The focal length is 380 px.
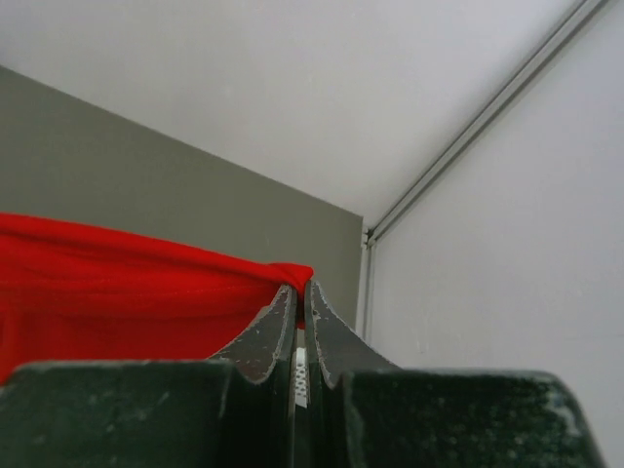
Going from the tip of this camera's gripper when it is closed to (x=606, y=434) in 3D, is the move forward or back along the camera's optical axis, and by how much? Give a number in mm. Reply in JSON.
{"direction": "forward", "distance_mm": 184}

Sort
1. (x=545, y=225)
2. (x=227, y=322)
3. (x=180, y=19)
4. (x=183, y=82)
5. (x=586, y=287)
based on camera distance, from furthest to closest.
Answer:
(x=183, y=82)
(x=180, y=19)
(x=545, y=225)
(x=586, y=287)
(x=227, y=322)

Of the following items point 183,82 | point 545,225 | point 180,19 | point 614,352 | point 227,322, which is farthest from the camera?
point 183,82

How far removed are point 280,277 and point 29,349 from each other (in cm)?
12.4

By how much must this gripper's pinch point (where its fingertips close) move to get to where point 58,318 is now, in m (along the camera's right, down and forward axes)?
(-0.114, 0.017, 0.026)

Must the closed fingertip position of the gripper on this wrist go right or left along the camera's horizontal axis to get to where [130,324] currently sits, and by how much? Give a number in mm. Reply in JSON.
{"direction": "left", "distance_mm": 78}

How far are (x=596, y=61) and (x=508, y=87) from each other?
0.13 metres

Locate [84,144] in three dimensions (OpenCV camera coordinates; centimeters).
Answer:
(-42.8, -17.4, 71.1)

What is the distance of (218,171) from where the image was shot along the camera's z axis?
80.6 cm

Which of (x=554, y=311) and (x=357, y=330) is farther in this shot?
(x=357, y=330)

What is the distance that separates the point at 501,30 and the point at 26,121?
820mm

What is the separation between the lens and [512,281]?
48.9cm

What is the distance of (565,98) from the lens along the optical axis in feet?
1.68

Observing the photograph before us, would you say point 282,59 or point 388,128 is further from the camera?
point 388,128

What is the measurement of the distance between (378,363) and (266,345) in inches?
0.97

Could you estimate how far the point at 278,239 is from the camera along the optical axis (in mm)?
770

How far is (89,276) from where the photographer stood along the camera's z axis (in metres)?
0.17

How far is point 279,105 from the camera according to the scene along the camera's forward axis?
716mm

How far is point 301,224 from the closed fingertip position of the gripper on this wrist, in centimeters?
67.0

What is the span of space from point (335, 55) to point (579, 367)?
21.53 inches

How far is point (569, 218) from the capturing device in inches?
17.43

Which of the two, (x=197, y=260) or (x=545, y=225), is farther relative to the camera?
(x=545, y=225)

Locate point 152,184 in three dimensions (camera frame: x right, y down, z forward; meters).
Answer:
(-0.302, -0.100, 0.722)

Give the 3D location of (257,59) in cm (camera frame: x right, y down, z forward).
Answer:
(-9.3, -30.4, 65.2)

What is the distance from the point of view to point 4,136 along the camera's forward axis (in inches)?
25.84

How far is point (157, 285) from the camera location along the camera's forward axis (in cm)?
17.0

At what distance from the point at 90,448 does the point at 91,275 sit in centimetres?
16.6
